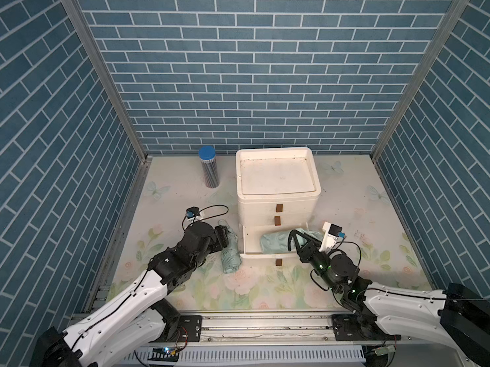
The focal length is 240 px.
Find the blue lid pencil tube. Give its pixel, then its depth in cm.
(207, 154), 96.1 cm
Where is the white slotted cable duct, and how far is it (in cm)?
(328, 354), 71.6 cm
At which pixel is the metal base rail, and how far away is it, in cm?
(219, 329), 76.7 cm
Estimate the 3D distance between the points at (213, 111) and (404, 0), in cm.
76.4
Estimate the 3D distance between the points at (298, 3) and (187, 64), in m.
0.433
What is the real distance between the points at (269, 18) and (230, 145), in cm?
59.2
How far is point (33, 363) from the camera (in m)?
0.414
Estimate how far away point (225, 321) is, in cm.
77.8
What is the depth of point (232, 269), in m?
0.836
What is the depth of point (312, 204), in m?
0.815
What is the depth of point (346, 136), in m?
1.187
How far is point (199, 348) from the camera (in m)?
0.727
